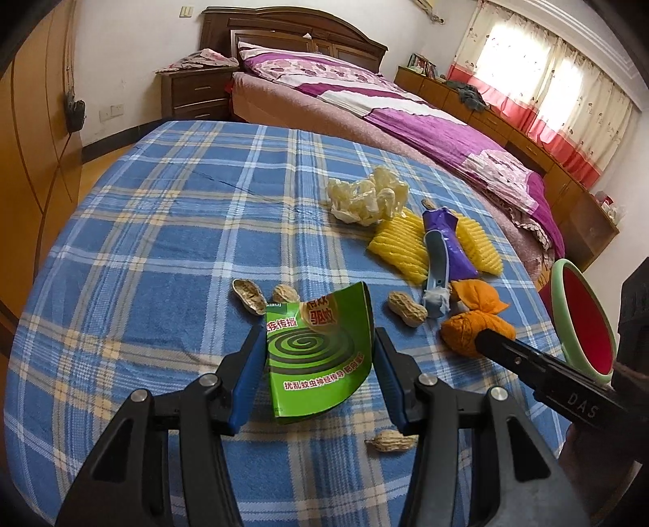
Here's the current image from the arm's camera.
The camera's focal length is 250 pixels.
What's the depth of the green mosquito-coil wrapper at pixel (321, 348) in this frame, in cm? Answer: 11.7
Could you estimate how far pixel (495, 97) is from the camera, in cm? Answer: 202.0
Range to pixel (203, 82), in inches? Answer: 41.5
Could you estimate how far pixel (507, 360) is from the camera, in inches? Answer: 4.7
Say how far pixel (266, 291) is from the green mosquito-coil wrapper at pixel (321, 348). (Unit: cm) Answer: 6.1
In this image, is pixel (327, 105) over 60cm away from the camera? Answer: Yes.
